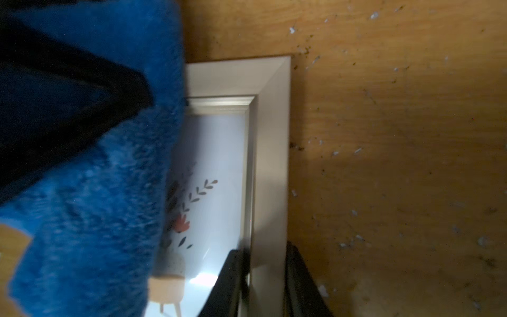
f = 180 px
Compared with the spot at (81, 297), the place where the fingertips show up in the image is higher.
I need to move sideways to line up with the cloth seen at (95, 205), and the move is 2.7 inches to the left.
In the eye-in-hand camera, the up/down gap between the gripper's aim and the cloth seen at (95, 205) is 1.6 inches up.
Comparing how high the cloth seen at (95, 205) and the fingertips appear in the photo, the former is higher.
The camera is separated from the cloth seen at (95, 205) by 2.8 inches.
